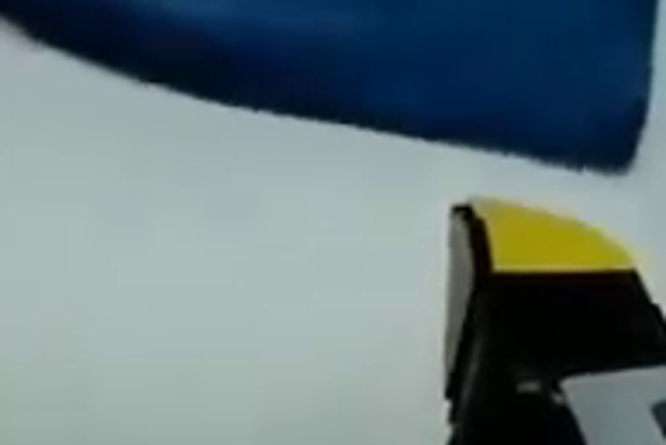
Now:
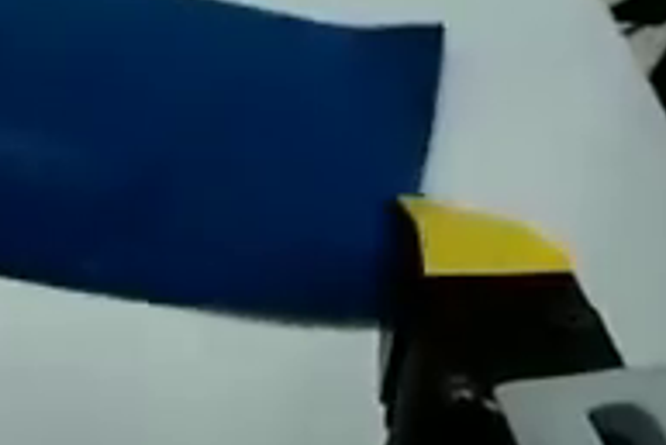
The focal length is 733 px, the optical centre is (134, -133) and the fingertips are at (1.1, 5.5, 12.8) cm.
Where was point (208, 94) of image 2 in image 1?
out of view
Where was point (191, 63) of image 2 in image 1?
out of view
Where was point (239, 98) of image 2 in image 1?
out of view
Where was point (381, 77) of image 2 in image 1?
out of view
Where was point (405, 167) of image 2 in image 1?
[632, 69]
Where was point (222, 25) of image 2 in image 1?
out of view
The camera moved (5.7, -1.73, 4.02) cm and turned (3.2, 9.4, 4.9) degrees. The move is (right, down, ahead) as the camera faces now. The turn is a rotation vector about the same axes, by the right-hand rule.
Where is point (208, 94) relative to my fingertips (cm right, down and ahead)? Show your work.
Same point in image 1: out of view, so can't triangulate
Estimated depth: about 18.6 cm
Right of the camera: about 2.0 cm
Down from the camera: about 6.0 cm
Offset = (right, down, depth) - fingertips = (2.0, 6.0, 18.6) - (1.1, 5.5, 12.8) = (0.9, 0.5, 5.8) cm
Is that point where the fingertips would close? no
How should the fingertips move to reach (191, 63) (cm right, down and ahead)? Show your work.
Same point in image 1: out of view, so can't triangulate
Estimated depth: about 19.6 cm
Right of the camera: about 1.6 cm
Down from the camera: about 5.4 cm
Offset = (right, down, depth) - fingertips = (1.6, 5.4, 19.6) - (1.1, 5.5, 12.8) = (0.5, -0.1, 6.8) cm
Is that point where the fingertips would close? no
